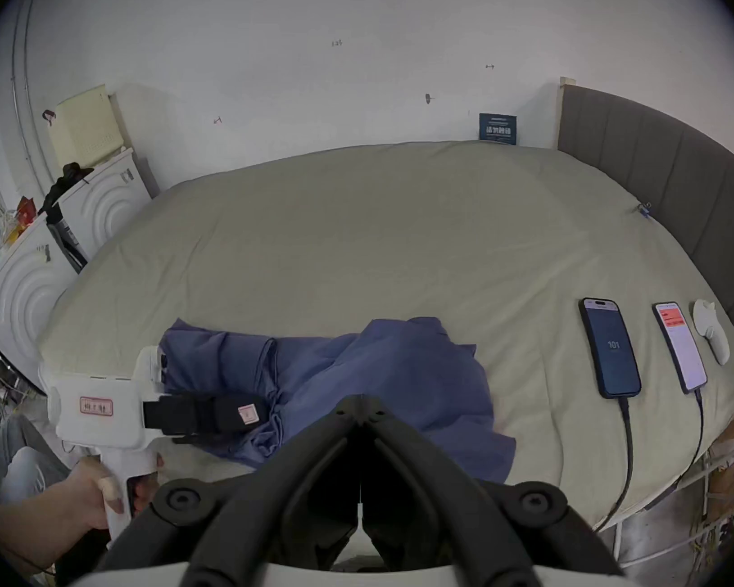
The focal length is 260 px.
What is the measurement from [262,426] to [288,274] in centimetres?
24.3

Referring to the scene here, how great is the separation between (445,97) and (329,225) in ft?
2.765

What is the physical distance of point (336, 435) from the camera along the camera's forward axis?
7.6 cm

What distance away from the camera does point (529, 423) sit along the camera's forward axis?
0.663ft

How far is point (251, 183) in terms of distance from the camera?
0.787 meters

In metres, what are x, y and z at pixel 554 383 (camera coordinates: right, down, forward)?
(0.206, 0.101, 0.223)

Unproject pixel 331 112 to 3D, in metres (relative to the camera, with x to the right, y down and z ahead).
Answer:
(-0.151, -0.767, 0.900)

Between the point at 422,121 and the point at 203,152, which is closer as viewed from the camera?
the point at 422,121

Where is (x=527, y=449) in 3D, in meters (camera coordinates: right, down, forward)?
(0.155, 0.152, 0.185)

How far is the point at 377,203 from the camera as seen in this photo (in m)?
0.520

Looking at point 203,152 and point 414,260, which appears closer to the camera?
point 414,260

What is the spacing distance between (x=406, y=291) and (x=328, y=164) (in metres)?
0.659

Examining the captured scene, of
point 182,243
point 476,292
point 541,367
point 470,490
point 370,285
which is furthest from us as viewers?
point 182,243

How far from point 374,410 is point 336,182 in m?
0.661

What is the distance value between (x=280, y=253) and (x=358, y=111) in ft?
2.739

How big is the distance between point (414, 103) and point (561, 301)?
97.2 cm

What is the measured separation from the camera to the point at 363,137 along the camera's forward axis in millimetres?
975

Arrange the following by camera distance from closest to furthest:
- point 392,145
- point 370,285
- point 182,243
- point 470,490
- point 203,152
point 470,490
point 370,285
point 182,243
point 392,145
point 203,152

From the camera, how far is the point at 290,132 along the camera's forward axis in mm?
970

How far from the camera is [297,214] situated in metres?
0.540

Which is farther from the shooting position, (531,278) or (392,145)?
(392,145)

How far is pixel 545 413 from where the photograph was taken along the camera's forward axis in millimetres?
204

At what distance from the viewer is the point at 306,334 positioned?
1.017 feet
